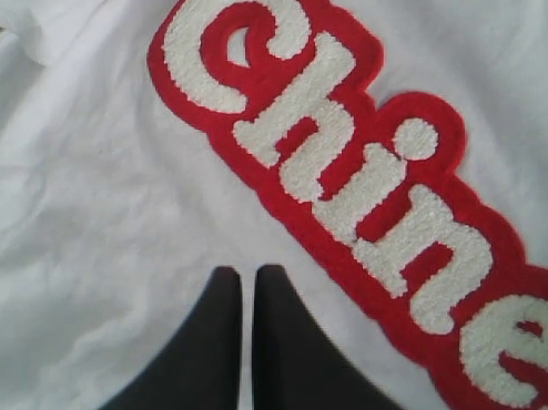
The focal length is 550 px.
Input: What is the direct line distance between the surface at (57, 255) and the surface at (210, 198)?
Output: 83 millimetres
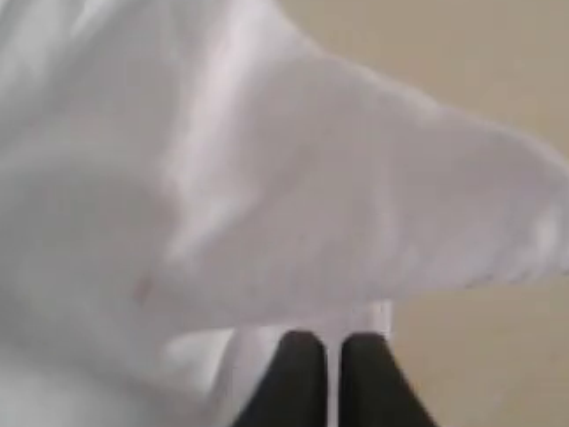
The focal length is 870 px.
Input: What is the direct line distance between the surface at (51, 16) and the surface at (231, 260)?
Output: 77 millimetres
